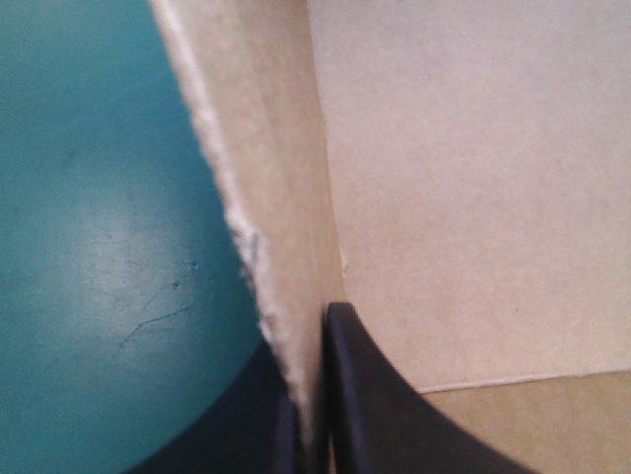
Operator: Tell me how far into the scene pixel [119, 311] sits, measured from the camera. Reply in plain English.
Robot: Relative to the camera, pixel [119, 311] sits at a depth of 24.1 cm.
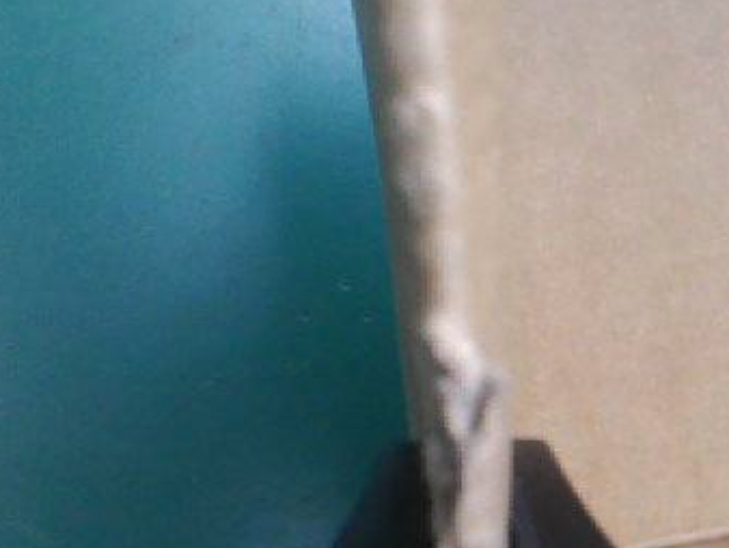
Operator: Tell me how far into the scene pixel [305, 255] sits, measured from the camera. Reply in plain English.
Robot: Relative to the camera, pixel [305, 255] sits at a depth of 29.1 cm.
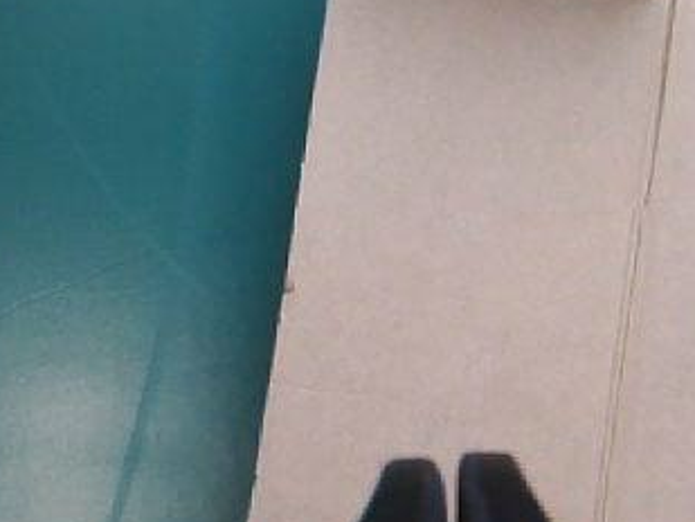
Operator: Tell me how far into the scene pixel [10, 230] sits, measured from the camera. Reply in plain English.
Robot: Relative to the camera, pixel [10, 230] sits at a depth of 34.5 cm.
